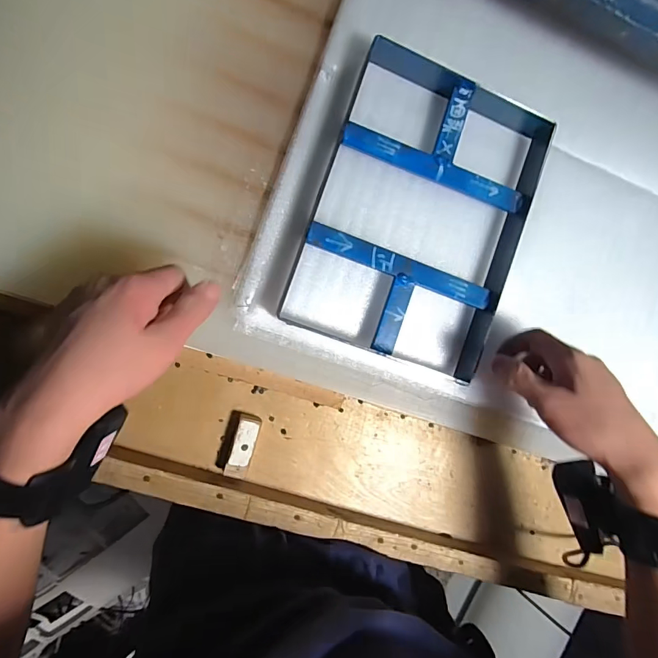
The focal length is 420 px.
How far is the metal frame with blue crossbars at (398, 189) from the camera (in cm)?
39.5
